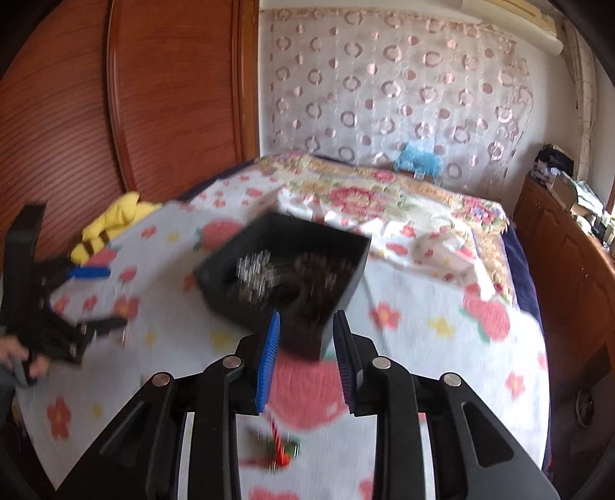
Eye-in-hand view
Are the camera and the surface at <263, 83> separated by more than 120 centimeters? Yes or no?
Yes
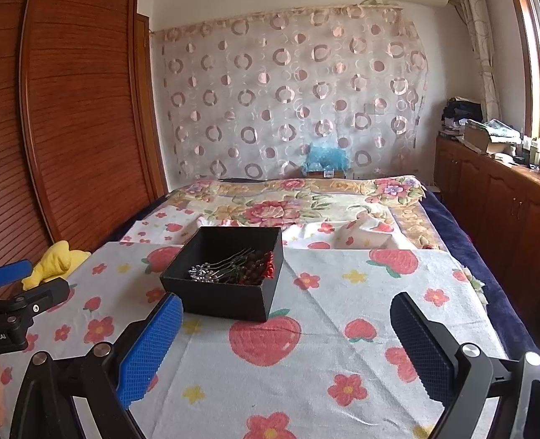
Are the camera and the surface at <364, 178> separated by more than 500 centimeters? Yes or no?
No
